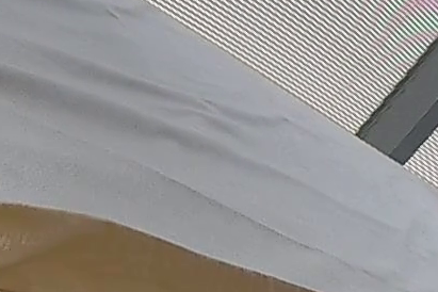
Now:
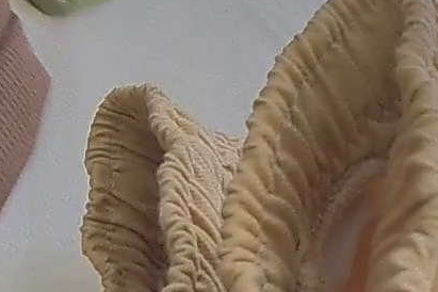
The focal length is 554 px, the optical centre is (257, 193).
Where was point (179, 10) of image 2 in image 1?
out of view
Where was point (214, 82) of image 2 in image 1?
out of view
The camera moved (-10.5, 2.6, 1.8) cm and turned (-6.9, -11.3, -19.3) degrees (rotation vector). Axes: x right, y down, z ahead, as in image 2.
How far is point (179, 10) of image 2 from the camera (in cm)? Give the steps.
Match in image 1: out of view, so can't triangulate
Depth ≈ 25.1 cm
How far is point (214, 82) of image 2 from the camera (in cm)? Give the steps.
Match in image 1: out of view, so can't triangulate
Depth ≈ 24.6 cm
